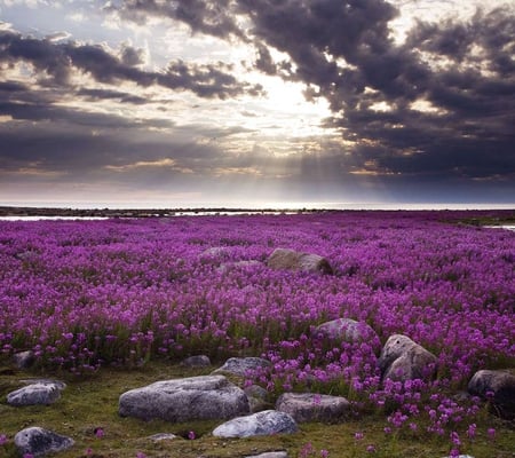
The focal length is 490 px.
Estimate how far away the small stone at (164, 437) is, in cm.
469.5
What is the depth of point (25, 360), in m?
7.11
